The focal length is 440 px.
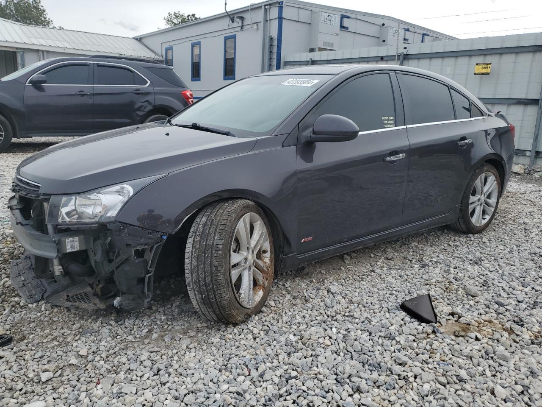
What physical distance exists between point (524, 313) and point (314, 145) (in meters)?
1.85

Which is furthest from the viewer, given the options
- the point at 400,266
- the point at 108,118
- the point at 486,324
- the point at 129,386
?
the point at 108,118

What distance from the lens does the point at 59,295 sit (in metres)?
2.57

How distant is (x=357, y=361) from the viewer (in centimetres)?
246

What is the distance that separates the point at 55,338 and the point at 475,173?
3896 millimetres

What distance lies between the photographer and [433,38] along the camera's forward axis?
68.7ft

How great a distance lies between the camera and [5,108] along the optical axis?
323 inches

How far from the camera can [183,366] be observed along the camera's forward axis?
238 cm

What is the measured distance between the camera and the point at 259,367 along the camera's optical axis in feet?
7.80

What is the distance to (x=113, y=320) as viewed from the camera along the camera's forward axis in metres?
2.80

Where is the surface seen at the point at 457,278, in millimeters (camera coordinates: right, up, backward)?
(1513, -611, -3615)

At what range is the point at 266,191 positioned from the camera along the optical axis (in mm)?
2820

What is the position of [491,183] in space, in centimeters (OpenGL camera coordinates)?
(231, 21, -464)

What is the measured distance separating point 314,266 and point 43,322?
2.04 m

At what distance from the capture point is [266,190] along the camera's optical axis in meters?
2.82

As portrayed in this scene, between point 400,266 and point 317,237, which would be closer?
point 317,237

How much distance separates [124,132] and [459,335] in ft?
9.05

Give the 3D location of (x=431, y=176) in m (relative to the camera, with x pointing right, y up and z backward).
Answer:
(1.40, 0.24, -3.89)

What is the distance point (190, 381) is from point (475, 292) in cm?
223

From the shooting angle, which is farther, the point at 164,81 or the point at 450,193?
the point at 164,81

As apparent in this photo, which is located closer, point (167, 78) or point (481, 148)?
point (481, 148)

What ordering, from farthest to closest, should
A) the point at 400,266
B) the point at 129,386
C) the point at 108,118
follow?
the point at 108,118 → the point at 400,266 → the point at 129,386

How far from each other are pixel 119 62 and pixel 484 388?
29.0 feet
